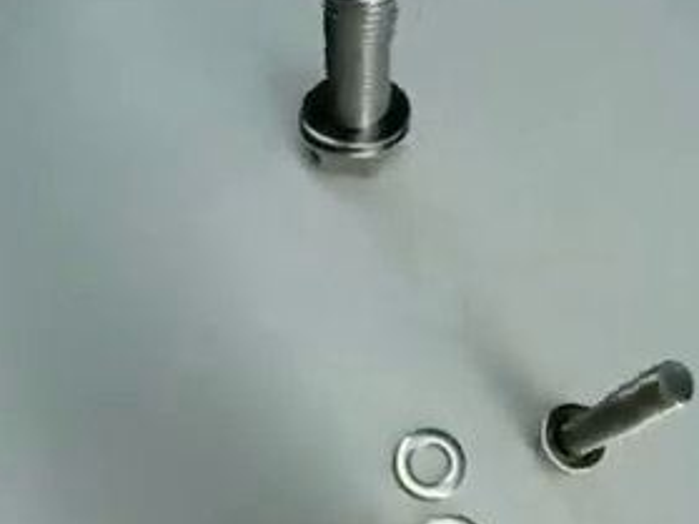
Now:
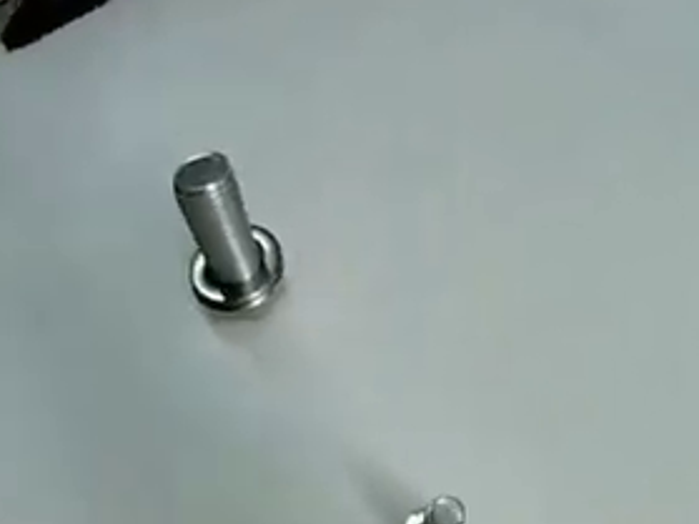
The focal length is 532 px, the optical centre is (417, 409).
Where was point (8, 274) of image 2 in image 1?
[53, 123]
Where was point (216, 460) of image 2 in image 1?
[314, 325]
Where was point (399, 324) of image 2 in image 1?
[529, 203]
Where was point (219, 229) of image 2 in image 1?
[362, 56]
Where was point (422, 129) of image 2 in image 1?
[536, 28]
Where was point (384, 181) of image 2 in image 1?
[503, 67]
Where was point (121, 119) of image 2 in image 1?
out of view
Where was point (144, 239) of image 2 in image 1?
[227, 89]
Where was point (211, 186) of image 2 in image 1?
out of view
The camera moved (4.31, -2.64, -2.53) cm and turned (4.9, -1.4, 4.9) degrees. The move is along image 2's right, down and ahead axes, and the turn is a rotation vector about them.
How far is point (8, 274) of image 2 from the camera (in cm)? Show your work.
Match in image 1: (53, 123)
Lens distortion: too large to triangulate
Depth by eye ≈ 19.9 cm
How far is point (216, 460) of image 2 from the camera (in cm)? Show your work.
Match in image 1: (314, 325)
Lens distortion: too large to triangulate
Depth by eye ≈ 17.7 cm
